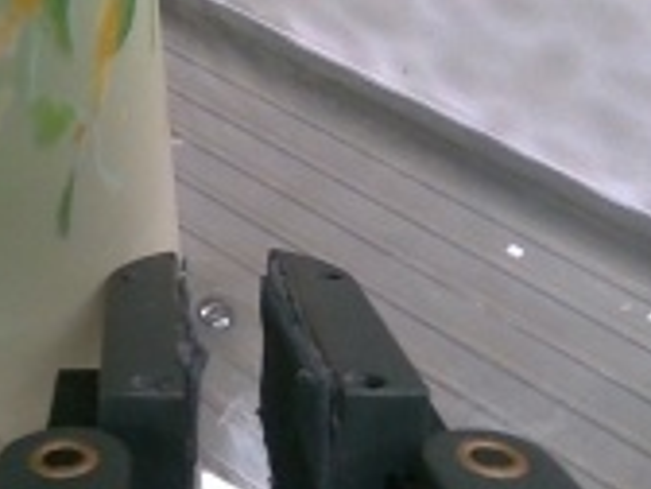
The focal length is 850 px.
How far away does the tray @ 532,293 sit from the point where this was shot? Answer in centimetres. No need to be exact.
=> 19 cm.
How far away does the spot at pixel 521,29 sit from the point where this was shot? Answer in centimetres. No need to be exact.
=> 18 cm.
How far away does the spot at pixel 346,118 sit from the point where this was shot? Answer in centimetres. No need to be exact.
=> 21 cm.
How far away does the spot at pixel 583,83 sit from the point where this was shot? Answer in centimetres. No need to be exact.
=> 19 cm.
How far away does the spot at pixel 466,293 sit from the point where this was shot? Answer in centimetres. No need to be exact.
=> 19 cm.
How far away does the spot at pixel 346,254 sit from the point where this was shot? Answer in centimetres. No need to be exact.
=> 19 cm.
